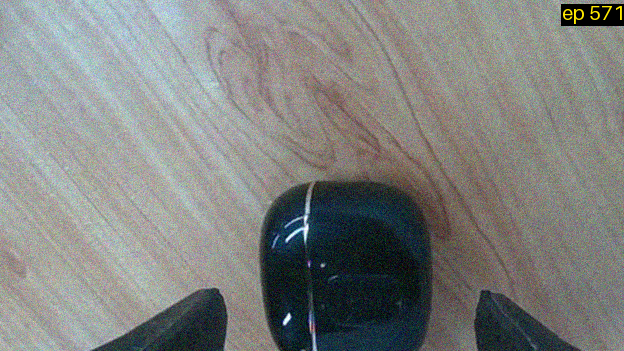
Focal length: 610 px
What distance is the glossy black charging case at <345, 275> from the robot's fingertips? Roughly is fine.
0.01 m
